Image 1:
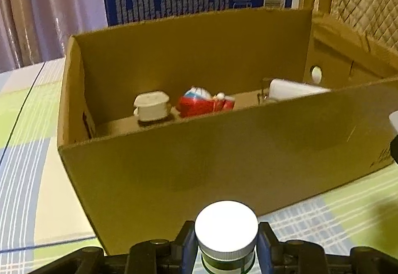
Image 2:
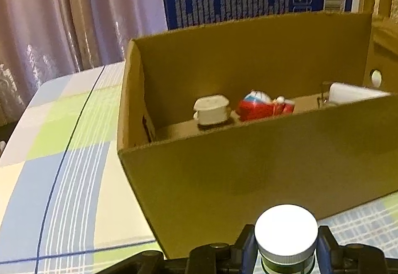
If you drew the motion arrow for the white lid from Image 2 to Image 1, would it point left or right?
left

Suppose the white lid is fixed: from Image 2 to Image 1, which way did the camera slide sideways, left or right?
right

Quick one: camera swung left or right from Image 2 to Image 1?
right

